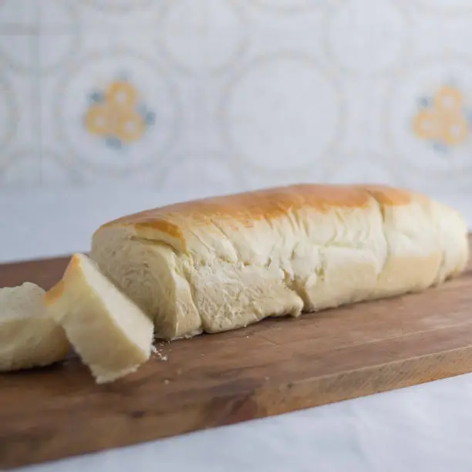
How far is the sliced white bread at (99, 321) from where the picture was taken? 65.9cm
